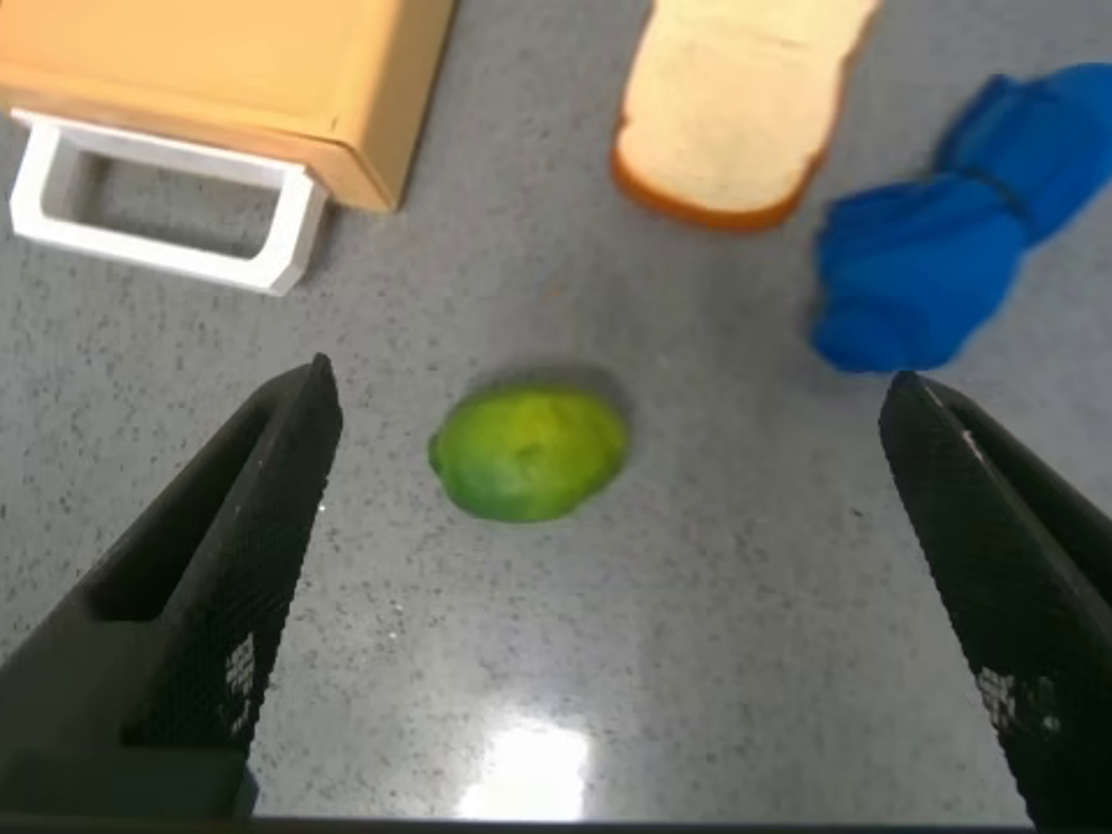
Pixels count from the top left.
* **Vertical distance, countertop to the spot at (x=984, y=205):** 0.05 m
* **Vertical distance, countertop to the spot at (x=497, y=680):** 0.00 m
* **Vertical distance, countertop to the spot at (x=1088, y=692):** 0.29 m
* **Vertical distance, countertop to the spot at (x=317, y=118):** 0.08 m
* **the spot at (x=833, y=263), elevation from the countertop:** 0.04 m
